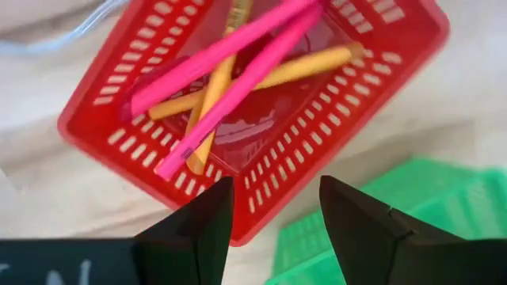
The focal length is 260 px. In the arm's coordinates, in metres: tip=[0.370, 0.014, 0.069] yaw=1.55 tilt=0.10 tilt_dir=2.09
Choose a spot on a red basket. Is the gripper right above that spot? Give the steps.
Red basket: pixel (296, 119)
Where the gripper would land: (260, 139)
Offset right in the picture ≈ 0.025 m
Offset up in the picture ≈ 0.016 m
Picture right, in the arm's axes = (cos(yaw), sin(yaw)) = (cos(1.55), sin(1.55)) = (0.021, 1.000)
Picture up, in the arm's axes = (-sin(yaw), cos(yaw)) = (-1.000, 0.021)
Move = offset right * picture right + offset up * picture up = 0.025 * (0.021, 1.000) + 0.016 * (-1.000, 0.021) = (-0.015, 0.025) m
Target = tip + move = (0.370, 0.014) + (-0.015, 0.025) = (0.355, 0.039) m
Distance to move = sqrt((-0.015)^2 + 0.025^2) = 0.029 m
Lined up (within 0.02 m)? 0.029 >= 0.02, so no
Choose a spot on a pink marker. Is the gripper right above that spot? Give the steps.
Pink marker: pixel (198, 66)
Where the gripper would land: (260, 139)
Offset right in the picture ≈ -0.037 m
Offset up in the picture ≈ 0.051 m
Picture right, in the arm's axes = (cos(yaw), sin(yaw)) = (cos(1.55), sin(1.55)) = (0.021, 1.000)
Picture up, in the arm's axes = (-sin(yaw), cos(yaw)) = (-1.000, 0.021)
Move = offset right * picture right + offset up * picture up = -0.037 * (0.021, 1.000) + 0.051 * (-1.000, 0.021) = (-0.052, -0.036) m
Target = tip + move = (0.370, 0.014) + (-0.052, -0.036) = (0.318, -0.022) m
Distance to move = sqrt((-0.052)^2 + (-0.036)^2) = 0.063 m
Lined up (within 0.02 m)? 0.063 >= 0.02, so no
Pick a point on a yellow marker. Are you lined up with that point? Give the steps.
Yellow marker: pixel (319, 62)
Where the gripper would land: (260, 139)
Offset right in the picture ≈ 0.034 m
Offset up in the picture ≈ 0.053 m
Picture right, in the arm's axes = (cos(yaw), sin(yaw)) = (cos(1.55), sin(1.55)) = (0.021, 1.000)
Picture up, in the arm's axes = (-sin(yaw), cos(yaw)) = (-1.000, 0.021)
Move = offset right * picture right + offset up * picture up = 0.034 * (0.021, 1.000) + 0.053 * (-1.000, 0.021) = (-0.052, 0.035) m
Target = tip + move = (0.370, 0.014) + (-0.052, 0.035) = (0.318, 0.049) m
Distance to move = sqrt((-0.052)^2 + 0.035^2) = 0.063 m
Lined up (within 0.02 m)? 0.063 >= 0.02, so no
